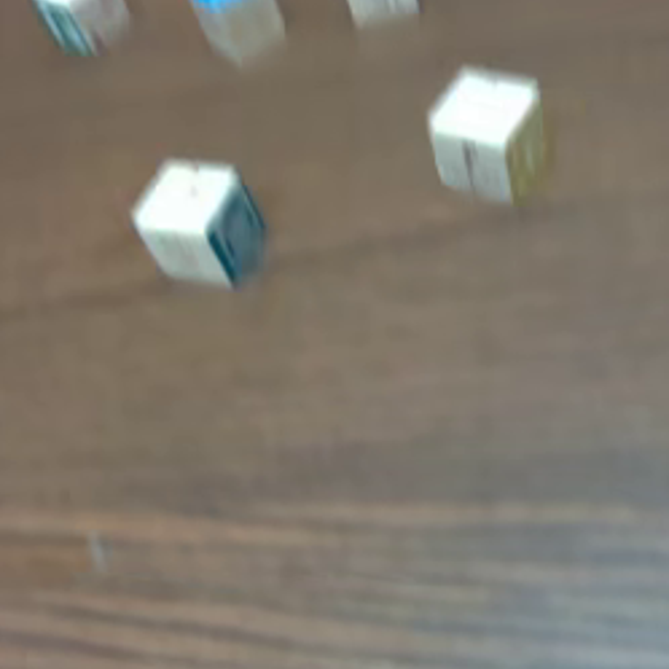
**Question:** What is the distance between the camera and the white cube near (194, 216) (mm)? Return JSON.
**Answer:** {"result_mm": 303}

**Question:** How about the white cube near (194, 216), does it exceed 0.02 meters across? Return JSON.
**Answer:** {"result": true}

